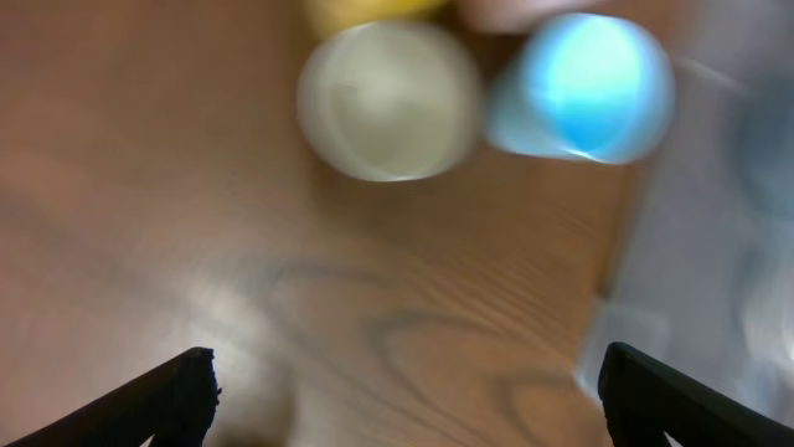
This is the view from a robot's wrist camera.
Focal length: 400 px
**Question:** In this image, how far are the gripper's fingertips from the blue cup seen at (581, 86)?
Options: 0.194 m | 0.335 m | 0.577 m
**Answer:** 0.194 m

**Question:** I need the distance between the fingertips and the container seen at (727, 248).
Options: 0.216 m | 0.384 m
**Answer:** 0.384 m

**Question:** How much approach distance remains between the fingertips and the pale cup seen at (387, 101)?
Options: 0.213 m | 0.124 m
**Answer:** 0.213 m

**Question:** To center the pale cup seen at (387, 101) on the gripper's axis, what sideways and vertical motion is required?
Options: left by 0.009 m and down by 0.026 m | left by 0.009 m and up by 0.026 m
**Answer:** left by 0.009 m and up by 0.026 m

